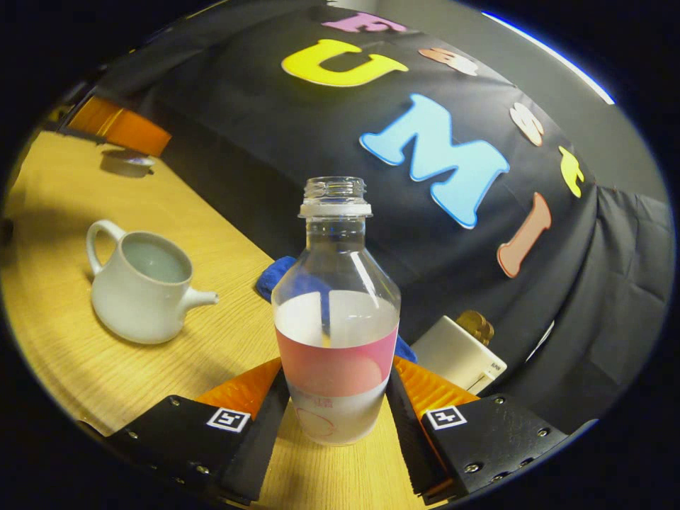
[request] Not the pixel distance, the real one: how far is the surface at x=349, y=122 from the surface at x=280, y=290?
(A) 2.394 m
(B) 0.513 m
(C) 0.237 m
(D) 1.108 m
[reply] (B) 0.513 m
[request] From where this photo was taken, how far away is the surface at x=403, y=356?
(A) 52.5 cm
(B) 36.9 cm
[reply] (B) 36.9 cm
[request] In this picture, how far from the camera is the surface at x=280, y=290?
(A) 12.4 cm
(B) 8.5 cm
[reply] (B) 8.5 cm
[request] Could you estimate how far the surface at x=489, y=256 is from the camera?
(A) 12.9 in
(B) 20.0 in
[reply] (B) 20.0 in
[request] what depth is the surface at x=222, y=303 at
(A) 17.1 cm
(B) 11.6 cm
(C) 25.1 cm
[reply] (C) 25.1 cm
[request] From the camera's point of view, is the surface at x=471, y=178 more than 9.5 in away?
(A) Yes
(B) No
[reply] (A) Yes
